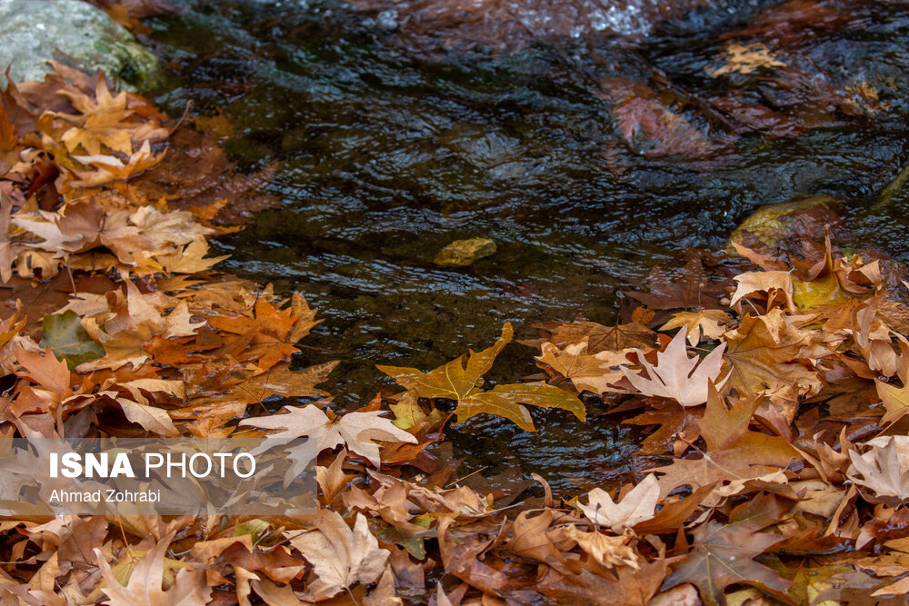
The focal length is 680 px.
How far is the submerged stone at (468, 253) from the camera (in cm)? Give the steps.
Edge pixels: (435, 256), (496, 248)
Physical span ≈ 26.8 cm
Span in the image = √((496 − 435)² + (256 − 248)²) = 62 px
Depth = focal length × physical span ÷ span in the image = 680 × 26.8 ÷ 62 = 293.9 cm
